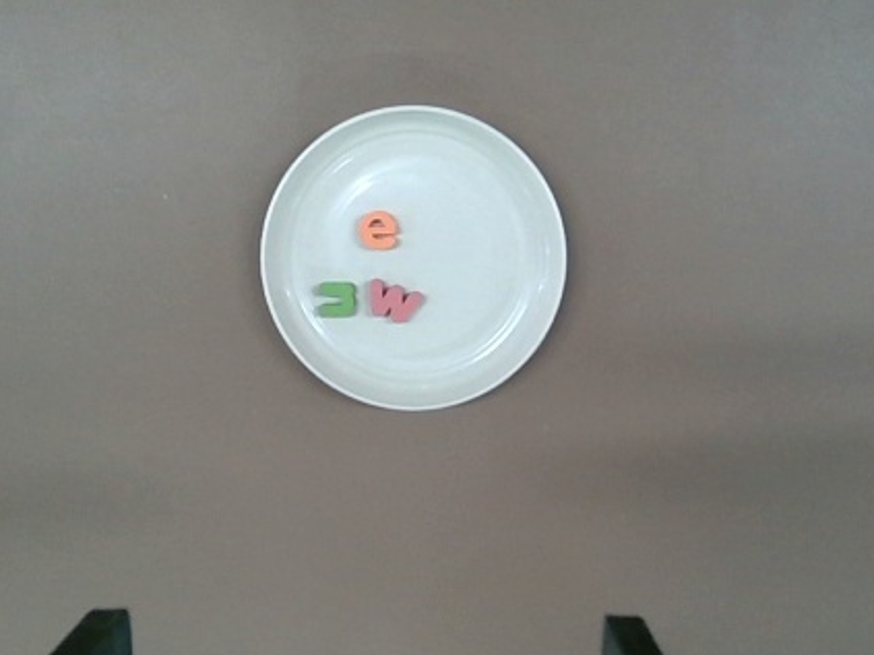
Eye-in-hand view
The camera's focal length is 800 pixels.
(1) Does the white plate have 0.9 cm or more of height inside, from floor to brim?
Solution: Yep
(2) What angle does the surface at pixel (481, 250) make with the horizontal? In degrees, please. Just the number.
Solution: 3
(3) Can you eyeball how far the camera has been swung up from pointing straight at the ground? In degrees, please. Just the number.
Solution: 10
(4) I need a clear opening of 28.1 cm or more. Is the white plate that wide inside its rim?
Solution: Nope
